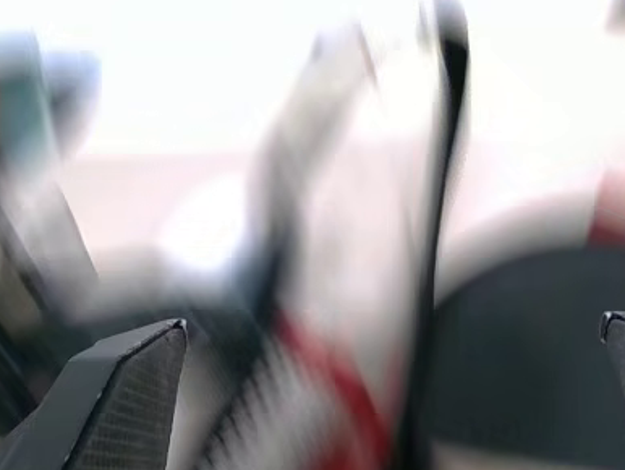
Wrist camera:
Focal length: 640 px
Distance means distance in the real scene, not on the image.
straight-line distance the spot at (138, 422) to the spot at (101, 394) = 11 millimeters.
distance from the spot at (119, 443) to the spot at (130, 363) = 10 millimeters.
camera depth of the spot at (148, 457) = 85 millimeters.
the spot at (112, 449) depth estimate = 71 millimeters.
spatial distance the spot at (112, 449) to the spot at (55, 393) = 9 millimeters.
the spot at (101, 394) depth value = 71 millimeters.
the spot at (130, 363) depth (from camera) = 78 millimeters.
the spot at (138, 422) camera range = 80 millimeters.
